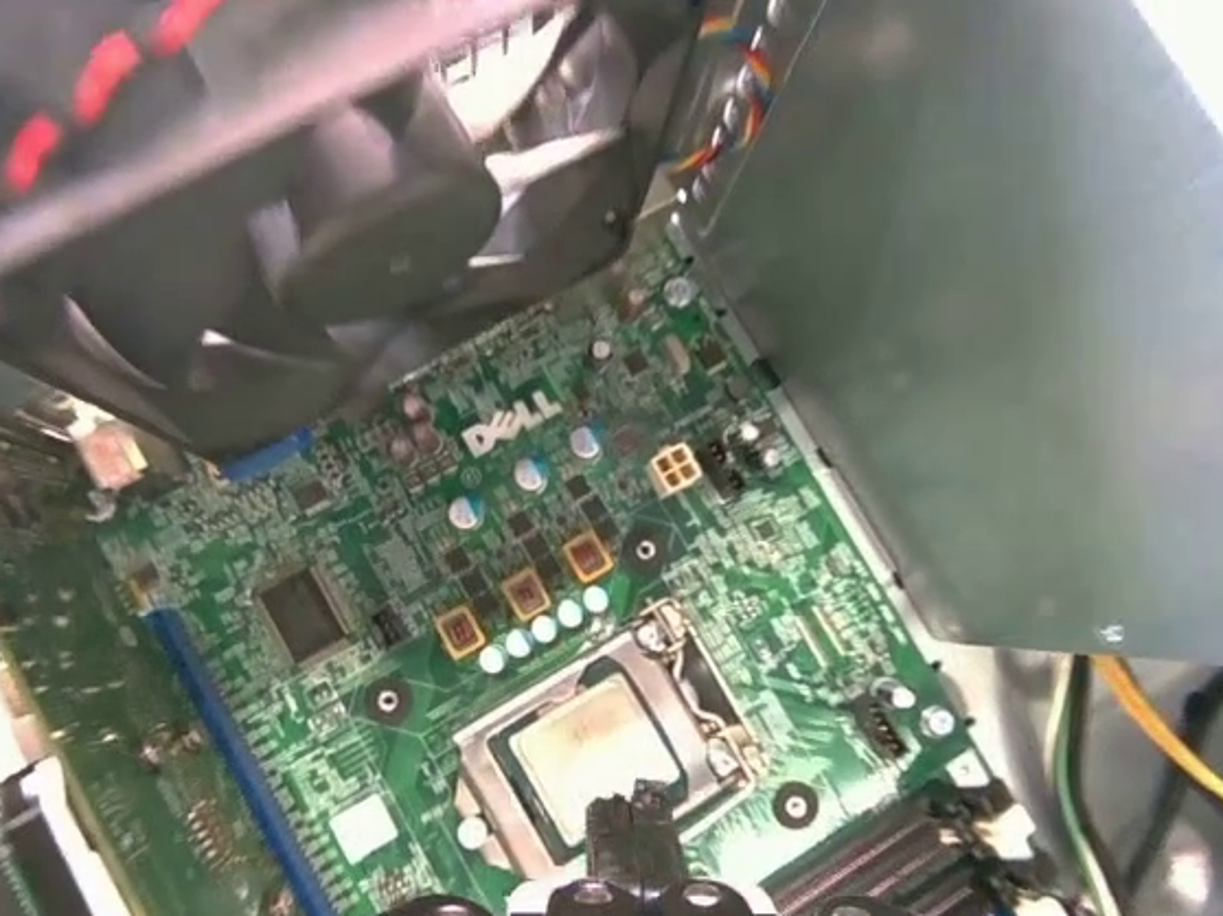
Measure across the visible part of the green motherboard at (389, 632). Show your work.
Actual size ~ 18.5 cm
Edges: (44, 719), (839, 520)
Size in the image = sqrt((839 - 44)**2 + (719 - 520)**2) = 820 px
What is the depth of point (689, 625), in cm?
22.3
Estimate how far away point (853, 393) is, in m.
0.210
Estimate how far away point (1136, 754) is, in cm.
24.0
